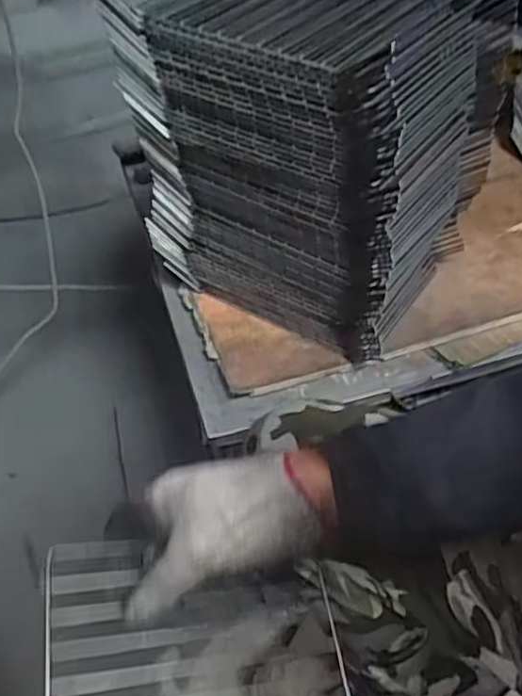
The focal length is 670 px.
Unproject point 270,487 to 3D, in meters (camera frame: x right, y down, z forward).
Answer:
(0.006, 0.087, 0.415)

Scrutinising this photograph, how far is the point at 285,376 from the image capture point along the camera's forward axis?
28.41 inches

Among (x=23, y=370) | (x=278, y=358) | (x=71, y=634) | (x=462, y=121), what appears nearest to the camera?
(x=71, y=634)

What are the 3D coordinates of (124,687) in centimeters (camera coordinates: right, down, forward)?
(-8.2, 20.6, 40.6)

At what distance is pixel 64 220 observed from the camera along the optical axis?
65.10 inches

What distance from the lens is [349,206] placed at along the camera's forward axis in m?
0.584

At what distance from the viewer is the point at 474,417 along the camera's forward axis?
0.452 m

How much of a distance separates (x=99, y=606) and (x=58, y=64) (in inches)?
53.72

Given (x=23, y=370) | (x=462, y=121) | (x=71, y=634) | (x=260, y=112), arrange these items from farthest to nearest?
(x=23, y=370) → (x=462, y=121) → (x=260, y=112) → (x=71, y=634)

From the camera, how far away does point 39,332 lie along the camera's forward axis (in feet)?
3.993

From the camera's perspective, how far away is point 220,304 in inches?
31.16

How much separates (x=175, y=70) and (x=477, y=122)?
312 mm

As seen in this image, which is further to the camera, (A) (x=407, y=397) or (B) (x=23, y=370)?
(B) (x=23, y=370)

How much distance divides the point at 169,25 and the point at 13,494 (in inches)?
35.78

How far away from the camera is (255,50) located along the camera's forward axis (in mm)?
541

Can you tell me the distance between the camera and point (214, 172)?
662 millimetres

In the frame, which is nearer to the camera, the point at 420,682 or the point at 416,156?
the point at 416,156

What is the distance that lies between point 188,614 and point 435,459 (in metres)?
0.192

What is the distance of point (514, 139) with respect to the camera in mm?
1011

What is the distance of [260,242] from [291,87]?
183 millimetres

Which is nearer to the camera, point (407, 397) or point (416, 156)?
point (416, 156)

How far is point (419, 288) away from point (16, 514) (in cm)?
84.3

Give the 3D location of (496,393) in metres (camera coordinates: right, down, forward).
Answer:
(0.162, 0.031, 0.457)
